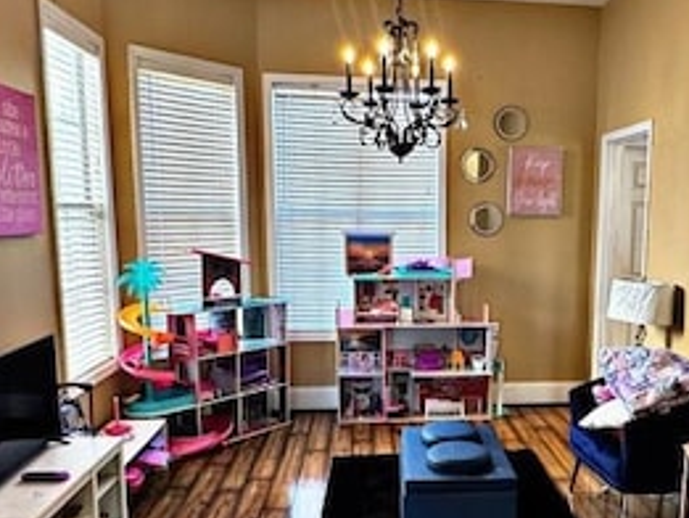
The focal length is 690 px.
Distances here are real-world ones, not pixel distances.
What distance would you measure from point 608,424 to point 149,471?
8.41ft

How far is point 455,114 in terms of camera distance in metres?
3.39

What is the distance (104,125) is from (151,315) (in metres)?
1.14

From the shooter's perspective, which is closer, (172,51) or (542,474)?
(542,474)

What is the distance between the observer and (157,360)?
4.50 meters

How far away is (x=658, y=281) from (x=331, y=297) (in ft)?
7.88

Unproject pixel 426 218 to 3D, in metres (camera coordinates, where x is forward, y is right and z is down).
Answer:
(5.20, 0.67, -0.29)

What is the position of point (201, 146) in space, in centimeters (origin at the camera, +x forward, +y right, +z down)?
(490, -88, -72)

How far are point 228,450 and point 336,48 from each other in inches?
112

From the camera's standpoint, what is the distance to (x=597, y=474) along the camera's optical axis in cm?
309

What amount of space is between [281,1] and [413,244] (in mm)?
1913

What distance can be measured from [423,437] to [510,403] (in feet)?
7.05

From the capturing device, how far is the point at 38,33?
3572 millimetres

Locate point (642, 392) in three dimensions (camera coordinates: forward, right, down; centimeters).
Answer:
(299, 141, 63)

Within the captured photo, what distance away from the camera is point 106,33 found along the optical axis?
14.6 ft

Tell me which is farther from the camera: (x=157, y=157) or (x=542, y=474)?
(x=157, y=157)

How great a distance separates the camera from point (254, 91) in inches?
201

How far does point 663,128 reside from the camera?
3936mm

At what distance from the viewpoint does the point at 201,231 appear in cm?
493

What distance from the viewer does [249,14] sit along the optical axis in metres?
5.07
